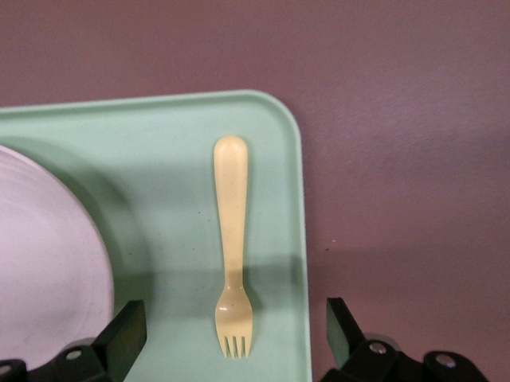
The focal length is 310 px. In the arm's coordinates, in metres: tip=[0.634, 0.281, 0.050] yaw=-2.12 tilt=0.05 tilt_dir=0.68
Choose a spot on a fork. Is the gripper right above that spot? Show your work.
Fork: at (231, 247)
Where the gripper would land: (243, 272)
Error right in the image ≈ -0.009 m
Error up in the image ≈ 0.018 m
Image right, in the arm's axes = (cos(yaw), sin(yaw)) = (cos(-2.12), sin(-2.12)) = (-0.522, -0.853)
Image up, in the arm's axes = (-sin(yaw), cos(yaw)) = (0.853, -0.522)
Move = error right * image right + error up * image up = -0.009 * (-0.522, -0.853) + 0.018 * (0.853, -0.522) = (0.020, -0.002) m
New position = tip + move = (0.634, 0.281) + (0.020, -0.002) = (0.654, 0.279) m
Length of the move = sqrt(0.020^2 + (-0.002)^2) = 0.02010 m
Lined up (within 0.02 m)? 0.02010 >= 0.02, so no
